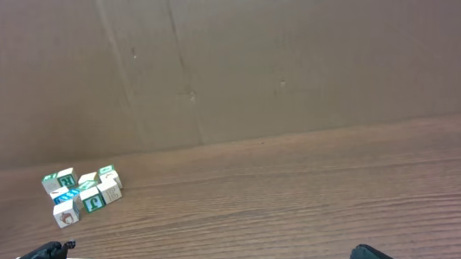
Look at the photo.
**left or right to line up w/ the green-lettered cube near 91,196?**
Left.

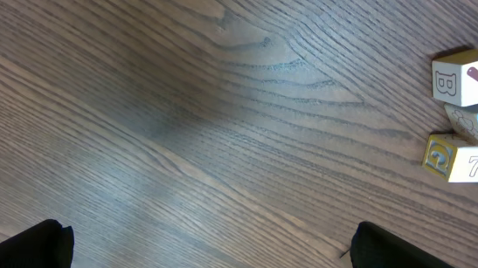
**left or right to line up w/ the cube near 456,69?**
Right.

